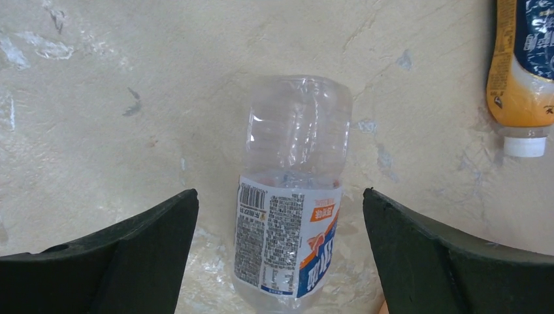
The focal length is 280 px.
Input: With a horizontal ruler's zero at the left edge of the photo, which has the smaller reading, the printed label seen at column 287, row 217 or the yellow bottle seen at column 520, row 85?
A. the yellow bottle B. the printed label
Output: B
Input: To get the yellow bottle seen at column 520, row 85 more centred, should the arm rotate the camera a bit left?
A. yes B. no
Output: B
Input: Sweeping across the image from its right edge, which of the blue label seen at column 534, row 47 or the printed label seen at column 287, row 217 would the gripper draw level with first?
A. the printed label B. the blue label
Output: B
